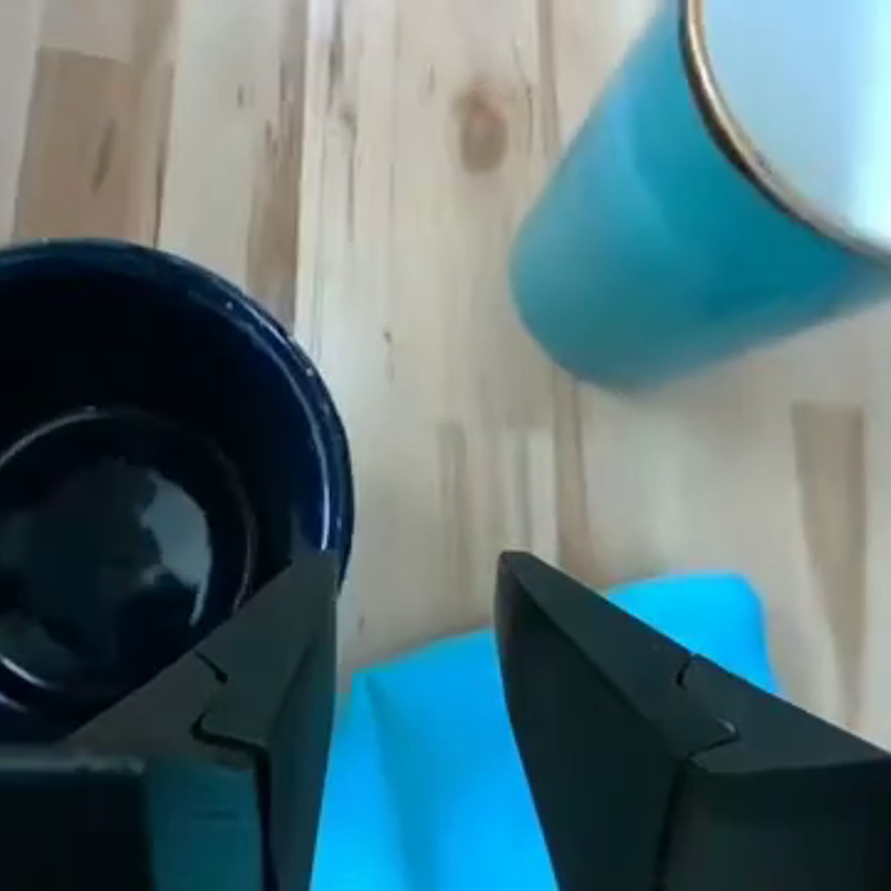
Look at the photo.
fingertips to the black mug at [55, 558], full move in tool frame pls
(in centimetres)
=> 8.2 centimeters to the left, 3.4 centimeters down, 7.4 centimeters forward
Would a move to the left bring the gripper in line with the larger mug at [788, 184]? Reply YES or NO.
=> NO
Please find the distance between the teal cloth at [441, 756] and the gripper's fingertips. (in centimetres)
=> 12.3 centimeters
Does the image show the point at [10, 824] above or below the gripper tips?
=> below
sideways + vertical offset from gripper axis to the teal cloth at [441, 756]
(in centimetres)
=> 1.2 centimeters to the right, 9.4 centimeters down
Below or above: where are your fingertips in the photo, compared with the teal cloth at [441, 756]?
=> above
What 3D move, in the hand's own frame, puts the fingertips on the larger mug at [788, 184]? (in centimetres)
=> 7.7 centimeters to the right, 5.1 centimeters up, 7.3 centimeters forward
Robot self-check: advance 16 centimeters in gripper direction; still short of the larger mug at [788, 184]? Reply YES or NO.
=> NO
